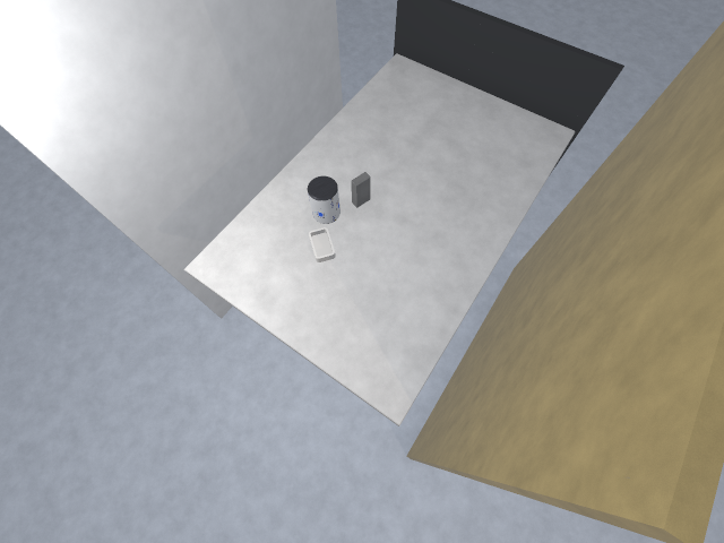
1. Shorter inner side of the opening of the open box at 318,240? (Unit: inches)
1.6 inches
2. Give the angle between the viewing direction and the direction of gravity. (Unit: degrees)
25 degrees
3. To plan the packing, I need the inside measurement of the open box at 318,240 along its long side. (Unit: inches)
2.9 inches
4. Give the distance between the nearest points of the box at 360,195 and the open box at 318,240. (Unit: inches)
4.2 inches
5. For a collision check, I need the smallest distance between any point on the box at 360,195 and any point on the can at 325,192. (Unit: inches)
1.5 inches
